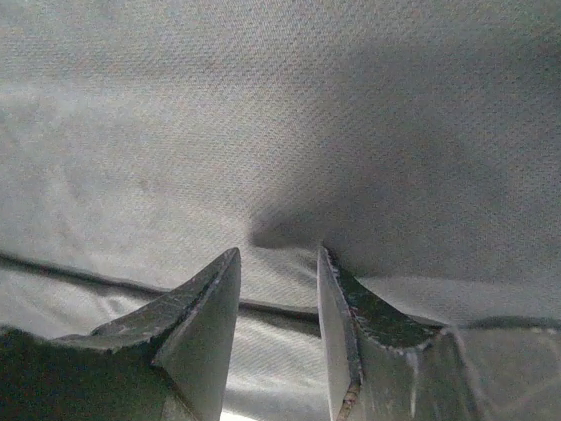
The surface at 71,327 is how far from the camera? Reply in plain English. Maybe 0.257 meters.
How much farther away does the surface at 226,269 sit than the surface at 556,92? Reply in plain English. Around 0.033 meters, I think.
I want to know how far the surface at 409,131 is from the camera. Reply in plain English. 0.105 meters.
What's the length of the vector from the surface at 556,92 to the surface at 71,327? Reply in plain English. 0.281 meters
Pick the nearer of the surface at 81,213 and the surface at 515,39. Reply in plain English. That's the surface at 515,39.
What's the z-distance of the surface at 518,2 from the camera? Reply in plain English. 0.081 meters from the camera.
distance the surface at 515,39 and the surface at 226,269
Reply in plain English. It's about 0.096 meters.
